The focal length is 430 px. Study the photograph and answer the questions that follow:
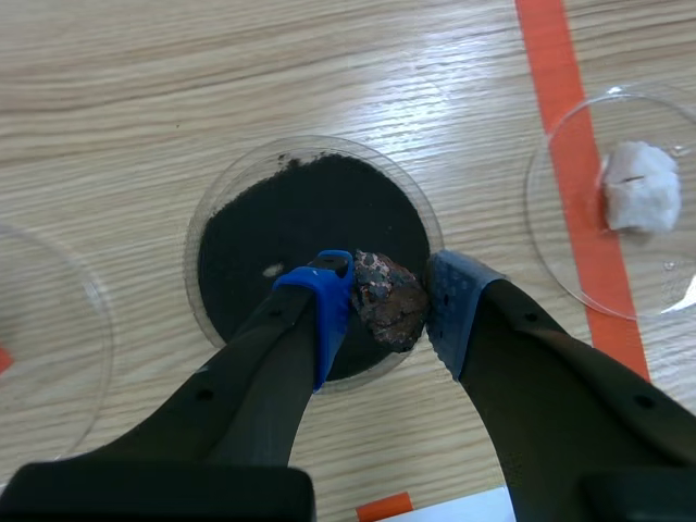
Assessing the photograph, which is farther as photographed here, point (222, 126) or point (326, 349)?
point (222, 126)

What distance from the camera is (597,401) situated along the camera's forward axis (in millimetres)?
74

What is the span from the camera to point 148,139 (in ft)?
0.538

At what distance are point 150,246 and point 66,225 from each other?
0.105 ft

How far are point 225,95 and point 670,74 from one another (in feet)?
0.625

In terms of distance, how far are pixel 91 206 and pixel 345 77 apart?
0.110 m

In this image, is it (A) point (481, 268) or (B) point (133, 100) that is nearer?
(A) point (481, 268)

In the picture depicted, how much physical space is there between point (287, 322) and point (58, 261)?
11.2cm

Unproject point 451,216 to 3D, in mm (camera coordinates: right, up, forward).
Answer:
(40, 21, 173)

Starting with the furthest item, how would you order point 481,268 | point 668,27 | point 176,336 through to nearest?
point 668,27
point 176,336
point 481,268

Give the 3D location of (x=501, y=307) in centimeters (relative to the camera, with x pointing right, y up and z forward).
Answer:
(3.6, -0.9, 10.3)

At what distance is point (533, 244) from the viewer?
174 millimetres

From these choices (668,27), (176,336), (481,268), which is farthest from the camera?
(668,27)

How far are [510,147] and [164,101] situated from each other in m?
0.140

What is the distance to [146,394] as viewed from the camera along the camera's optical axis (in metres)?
0.158

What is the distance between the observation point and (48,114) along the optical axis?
161mm

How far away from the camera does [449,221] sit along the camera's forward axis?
17.2 cm

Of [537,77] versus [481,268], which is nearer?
[481,268]

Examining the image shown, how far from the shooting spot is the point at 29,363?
0.155m

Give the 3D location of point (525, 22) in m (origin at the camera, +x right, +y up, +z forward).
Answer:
(0.074, 0.106, 0.181)

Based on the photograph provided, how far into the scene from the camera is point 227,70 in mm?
168

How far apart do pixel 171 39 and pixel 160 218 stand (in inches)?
2.81

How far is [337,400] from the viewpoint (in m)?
0.164
